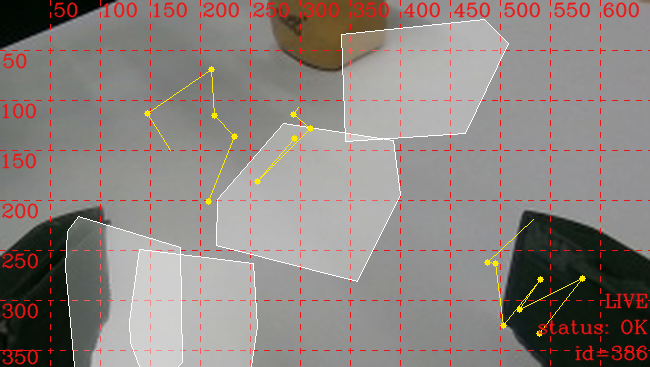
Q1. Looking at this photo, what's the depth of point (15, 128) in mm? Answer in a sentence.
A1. It's 355 millimeters away.

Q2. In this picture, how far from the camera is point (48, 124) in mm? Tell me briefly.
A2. Maybe 355 millimeters.

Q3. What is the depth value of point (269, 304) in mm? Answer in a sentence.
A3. It's about 227 millimeters away.

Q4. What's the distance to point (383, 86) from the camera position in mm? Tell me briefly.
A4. Around 343 millimeters.

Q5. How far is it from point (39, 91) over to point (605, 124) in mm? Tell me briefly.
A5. Roughly 390 millimeters in a straight line.

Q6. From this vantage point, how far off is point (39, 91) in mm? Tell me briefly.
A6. Maybe 392 millimeters.

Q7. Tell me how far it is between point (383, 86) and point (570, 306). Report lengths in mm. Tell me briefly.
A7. 274 millimeters

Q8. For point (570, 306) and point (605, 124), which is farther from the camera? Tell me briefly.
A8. Farther: point (605, 124)

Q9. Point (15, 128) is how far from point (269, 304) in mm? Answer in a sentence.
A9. I get 258 millimeters.

